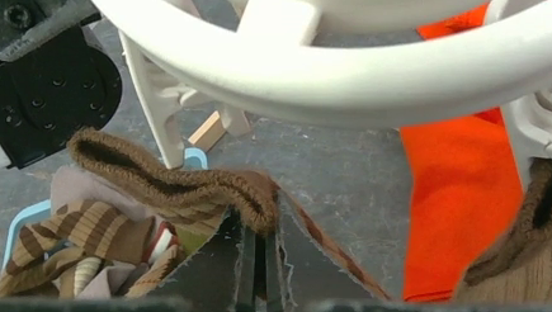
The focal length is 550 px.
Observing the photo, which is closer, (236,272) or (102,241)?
(236,272)

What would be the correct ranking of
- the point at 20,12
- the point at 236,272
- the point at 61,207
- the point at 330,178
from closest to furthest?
the point at 236,272, the point at 20,12, the point at 61,207, the point at 330,178

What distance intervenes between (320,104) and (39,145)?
0.234 m

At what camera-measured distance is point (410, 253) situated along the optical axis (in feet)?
1.487

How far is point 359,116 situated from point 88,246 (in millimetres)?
410

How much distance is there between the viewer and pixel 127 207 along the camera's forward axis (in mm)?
494

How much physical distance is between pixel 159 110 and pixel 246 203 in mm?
29

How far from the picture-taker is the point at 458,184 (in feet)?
1.459

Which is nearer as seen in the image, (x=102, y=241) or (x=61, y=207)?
(x=102, y=241)

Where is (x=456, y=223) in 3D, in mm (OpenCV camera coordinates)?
(142, 53, 437)

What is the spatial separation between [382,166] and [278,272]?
44.0cm

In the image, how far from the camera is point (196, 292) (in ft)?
0.263

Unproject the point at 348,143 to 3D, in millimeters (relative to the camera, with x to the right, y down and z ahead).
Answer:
(71, -12, 547)

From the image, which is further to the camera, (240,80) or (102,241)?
(102,241)

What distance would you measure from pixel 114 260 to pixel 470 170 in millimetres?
292

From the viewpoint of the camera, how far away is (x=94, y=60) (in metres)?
0.250

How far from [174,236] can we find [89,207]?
0.257 ft

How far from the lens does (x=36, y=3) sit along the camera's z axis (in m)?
0.140

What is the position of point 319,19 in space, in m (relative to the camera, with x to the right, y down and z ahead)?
(0.005, -0.017, 0.066)

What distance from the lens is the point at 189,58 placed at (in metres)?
0.064

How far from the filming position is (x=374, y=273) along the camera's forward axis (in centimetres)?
46.5

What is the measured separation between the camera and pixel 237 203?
125mm

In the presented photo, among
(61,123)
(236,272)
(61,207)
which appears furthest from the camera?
(61,207)
